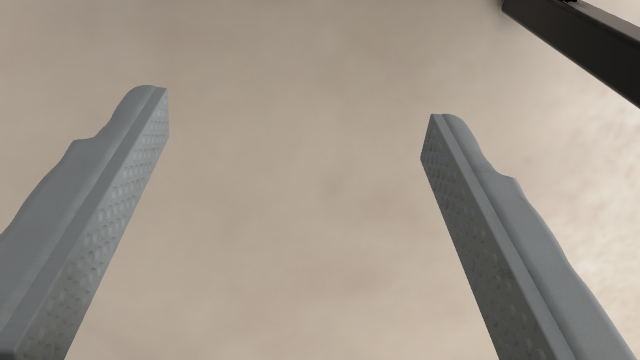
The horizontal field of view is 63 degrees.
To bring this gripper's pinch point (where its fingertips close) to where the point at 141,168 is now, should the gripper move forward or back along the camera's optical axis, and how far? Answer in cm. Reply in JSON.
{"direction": "back", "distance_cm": 3.4}

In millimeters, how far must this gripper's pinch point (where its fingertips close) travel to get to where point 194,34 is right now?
995

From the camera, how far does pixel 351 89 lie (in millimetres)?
1160

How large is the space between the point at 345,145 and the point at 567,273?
3.709 feet

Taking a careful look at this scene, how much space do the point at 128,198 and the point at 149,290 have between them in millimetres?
1405

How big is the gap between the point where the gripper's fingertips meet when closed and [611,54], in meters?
0.678

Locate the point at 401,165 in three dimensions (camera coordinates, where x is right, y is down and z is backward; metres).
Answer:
(0.195, -0.035, -1.262)

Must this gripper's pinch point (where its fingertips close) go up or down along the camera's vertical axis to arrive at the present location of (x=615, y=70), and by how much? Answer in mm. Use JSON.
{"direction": "up", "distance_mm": 125}

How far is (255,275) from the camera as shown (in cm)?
141.9

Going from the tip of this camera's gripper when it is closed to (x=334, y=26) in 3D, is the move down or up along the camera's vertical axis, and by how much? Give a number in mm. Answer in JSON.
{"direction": "up", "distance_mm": 299}

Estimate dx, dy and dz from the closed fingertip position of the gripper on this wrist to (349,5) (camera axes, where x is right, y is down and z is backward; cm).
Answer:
(6.6, -33.6, -90.1)

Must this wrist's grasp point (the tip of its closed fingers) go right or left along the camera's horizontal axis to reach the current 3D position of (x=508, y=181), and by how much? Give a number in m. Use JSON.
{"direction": "right", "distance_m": 0.054}

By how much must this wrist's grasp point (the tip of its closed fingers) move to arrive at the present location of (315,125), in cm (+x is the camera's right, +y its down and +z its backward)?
(-0.4, -10.7, -103.3)

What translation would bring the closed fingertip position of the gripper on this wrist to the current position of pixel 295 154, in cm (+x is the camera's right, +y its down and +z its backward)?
(-5.1, -4.2, -106.9)

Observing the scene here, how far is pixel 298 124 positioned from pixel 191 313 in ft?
2.148

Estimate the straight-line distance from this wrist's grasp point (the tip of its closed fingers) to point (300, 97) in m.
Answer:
1.012

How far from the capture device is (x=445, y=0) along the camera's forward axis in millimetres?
1070

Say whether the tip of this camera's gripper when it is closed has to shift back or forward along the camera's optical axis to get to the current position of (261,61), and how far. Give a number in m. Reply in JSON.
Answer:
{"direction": "forward", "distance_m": 0.953}

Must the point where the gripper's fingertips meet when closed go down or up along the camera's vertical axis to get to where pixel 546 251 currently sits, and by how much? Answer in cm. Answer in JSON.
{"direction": "down", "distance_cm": 3.2}

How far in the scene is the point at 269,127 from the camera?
1199mm
